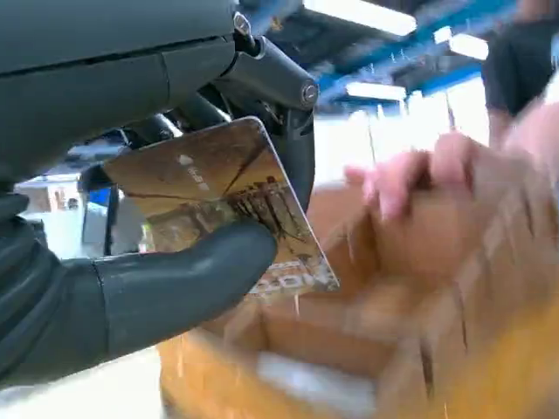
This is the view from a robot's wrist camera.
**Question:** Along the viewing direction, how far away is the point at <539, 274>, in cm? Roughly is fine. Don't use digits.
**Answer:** eighteen centimetres

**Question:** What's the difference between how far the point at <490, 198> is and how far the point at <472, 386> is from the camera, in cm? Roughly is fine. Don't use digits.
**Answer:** six centimetres

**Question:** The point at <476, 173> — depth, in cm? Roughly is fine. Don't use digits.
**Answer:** twenty centimetres

